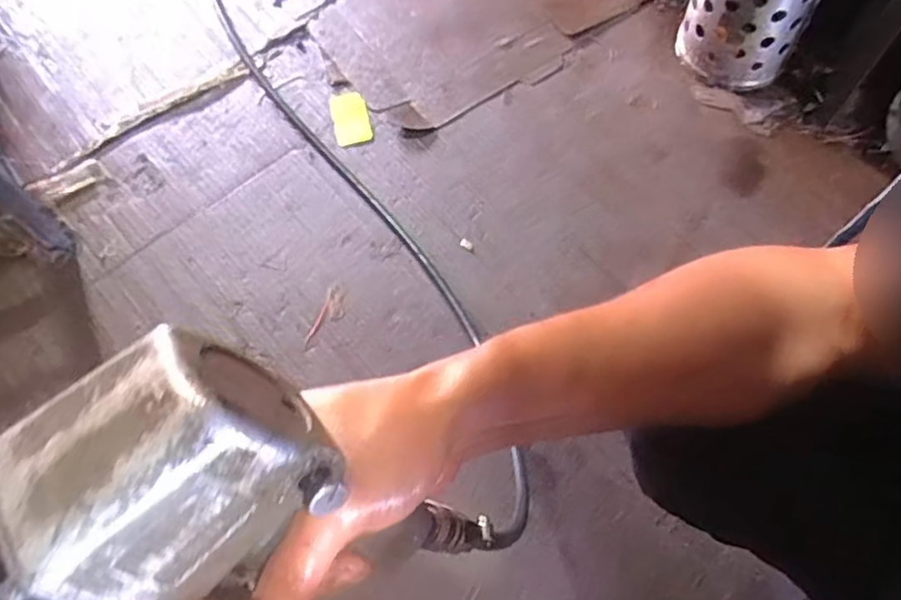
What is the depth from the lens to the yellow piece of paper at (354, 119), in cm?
96.4
